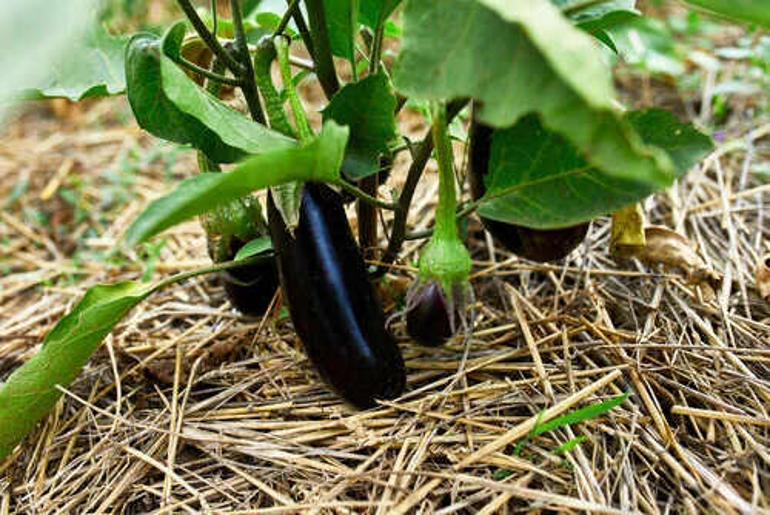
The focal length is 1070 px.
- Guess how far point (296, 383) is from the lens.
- approx. 77.8 cm
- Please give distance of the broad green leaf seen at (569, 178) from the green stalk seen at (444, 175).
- approx. 7.8 cm
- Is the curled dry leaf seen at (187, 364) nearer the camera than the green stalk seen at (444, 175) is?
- no
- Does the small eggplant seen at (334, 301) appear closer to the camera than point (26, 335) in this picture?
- yes
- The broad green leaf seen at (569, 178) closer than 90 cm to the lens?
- yes
